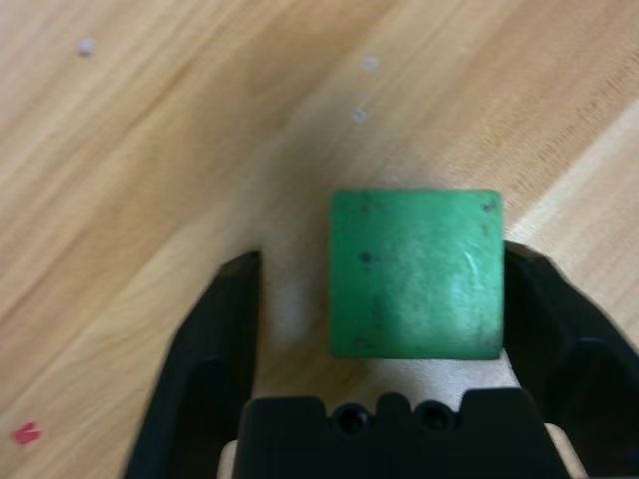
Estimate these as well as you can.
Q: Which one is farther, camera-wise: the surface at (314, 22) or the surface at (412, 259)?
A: The surface at (314, 22)
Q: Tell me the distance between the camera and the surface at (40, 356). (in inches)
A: Approximately 5.4 in
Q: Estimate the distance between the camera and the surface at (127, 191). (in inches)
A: Approximately 5.4 in
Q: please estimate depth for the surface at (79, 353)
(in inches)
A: Approximately 5.3 in
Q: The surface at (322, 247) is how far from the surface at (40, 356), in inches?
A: Approximately 4.1 in
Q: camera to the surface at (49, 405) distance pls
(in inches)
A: Approximately 5.3 in
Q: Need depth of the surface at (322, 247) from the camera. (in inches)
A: Approximately 5.2 in
